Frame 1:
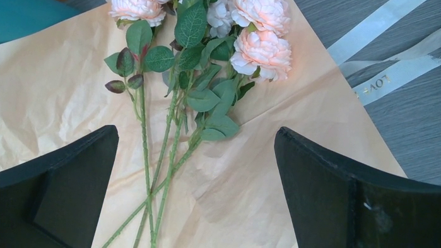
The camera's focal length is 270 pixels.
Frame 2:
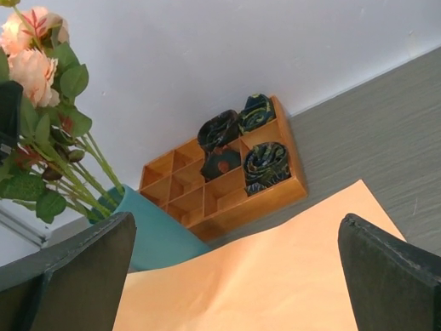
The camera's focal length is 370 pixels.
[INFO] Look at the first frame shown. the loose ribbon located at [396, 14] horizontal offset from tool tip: right 0.231 m
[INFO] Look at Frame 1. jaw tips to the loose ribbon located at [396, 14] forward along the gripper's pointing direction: 0.192 m
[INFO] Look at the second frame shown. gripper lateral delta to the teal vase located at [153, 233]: left 0.110 m
